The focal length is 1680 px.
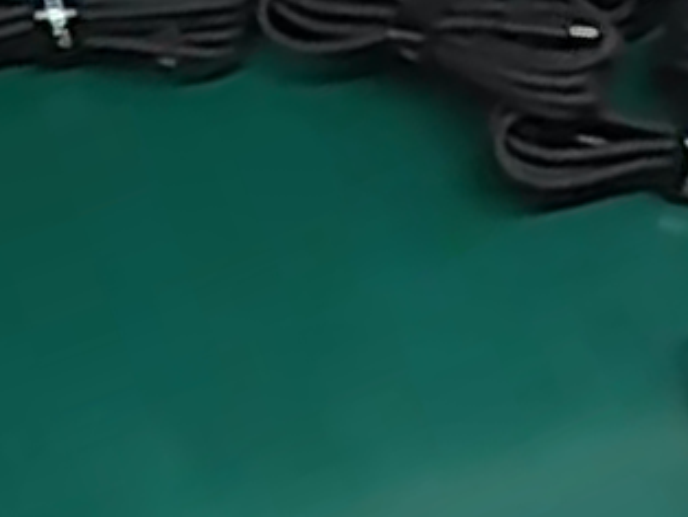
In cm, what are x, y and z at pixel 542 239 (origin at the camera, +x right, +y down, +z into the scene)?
(5.5, -0.5, 47.8)

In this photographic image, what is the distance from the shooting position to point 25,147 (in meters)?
0.49

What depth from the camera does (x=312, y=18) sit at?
497 mm

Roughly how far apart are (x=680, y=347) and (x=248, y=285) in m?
0.12

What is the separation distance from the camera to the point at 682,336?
18.35 inches

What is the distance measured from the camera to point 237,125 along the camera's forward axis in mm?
496

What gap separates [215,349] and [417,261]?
62 millimetres

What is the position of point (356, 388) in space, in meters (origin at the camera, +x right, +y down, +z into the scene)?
(0.003, 0.035, 0.459)

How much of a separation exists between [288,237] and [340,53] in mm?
58

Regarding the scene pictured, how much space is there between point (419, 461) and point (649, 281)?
0.09 metres

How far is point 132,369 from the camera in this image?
46.1 centimetres

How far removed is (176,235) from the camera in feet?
1.58

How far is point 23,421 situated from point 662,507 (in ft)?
0.55

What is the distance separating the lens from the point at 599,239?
482mm

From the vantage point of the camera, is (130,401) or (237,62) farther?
(237,62)

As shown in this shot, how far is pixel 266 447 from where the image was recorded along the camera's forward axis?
45.1 centimetres

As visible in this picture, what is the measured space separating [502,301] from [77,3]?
151 millimetres

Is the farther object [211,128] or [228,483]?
[211,128]

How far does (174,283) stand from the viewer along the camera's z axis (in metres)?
0.47

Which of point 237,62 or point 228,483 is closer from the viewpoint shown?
point 228,483

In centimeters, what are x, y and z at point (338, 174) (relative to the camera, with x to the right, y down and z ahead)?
(-0.2, -2.4, 48.9)
